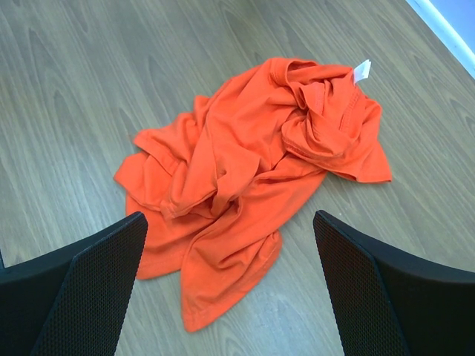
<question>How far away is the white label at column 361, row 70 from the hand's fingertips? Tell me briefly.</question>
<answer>The separation between the fingertips and the white label at column 361, row 70 measures 300 millimetres.</answer>
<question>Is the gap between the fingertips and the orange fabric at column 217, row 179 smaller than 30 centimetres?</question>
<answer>Yes.</answer>
